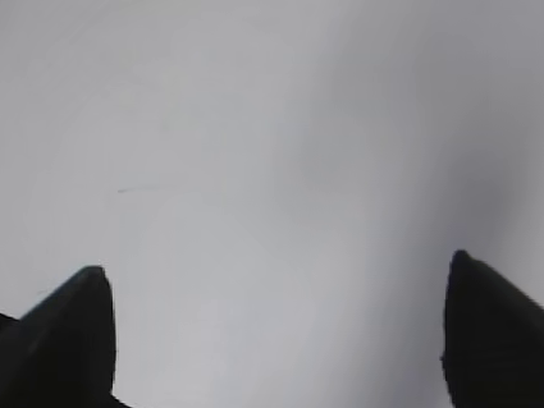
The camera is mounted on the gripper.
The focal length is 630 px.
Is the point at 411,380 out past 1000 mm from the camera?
No
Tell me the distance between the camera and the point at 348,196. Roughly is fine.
About 398 mm.
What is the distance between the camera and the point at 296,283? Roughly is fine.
Approximately 398 mm.
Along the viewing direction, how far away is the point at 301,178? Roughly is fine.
About 400 mm.
